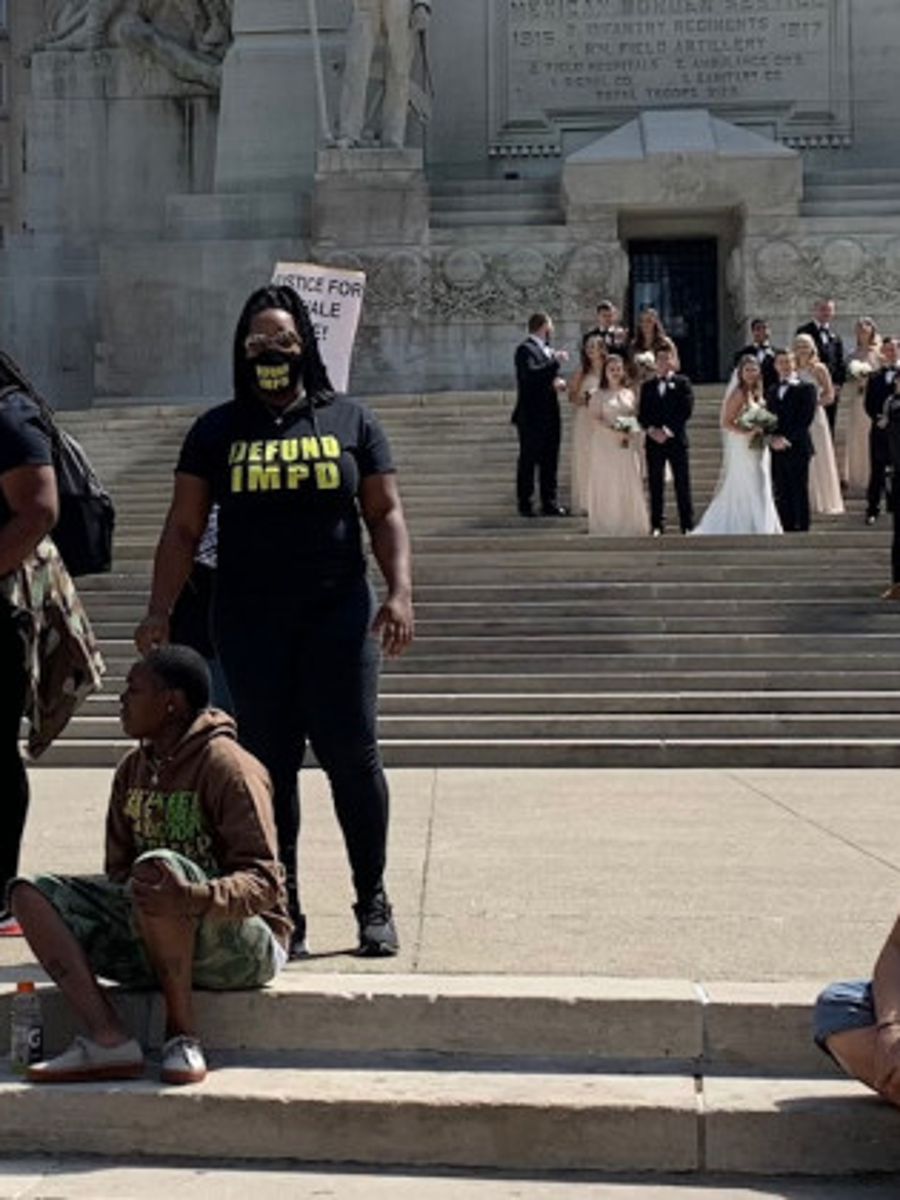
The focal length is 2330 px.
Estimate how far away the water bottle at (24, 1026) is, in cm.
519.5
